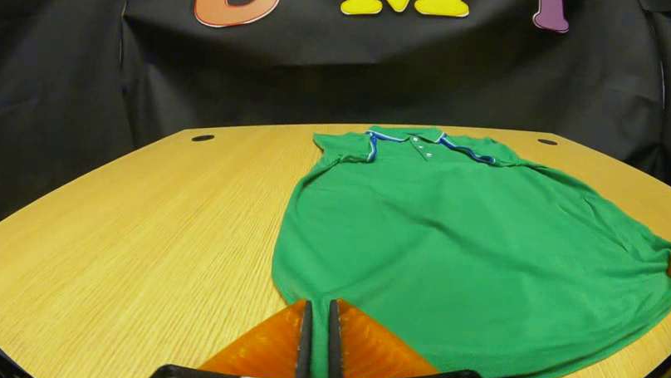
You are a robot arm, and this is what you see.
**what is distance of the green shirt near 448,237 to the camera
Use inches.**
8.2 in

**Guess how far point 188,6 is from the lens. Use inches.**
19.8 in

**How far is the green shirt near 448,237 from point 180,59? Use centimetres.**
81.3 cm

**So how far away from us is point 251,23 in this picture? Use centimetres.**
54.7 cm

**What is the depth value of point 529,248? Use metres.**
0.181 m

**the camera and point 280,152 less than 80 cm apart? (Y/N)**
Y

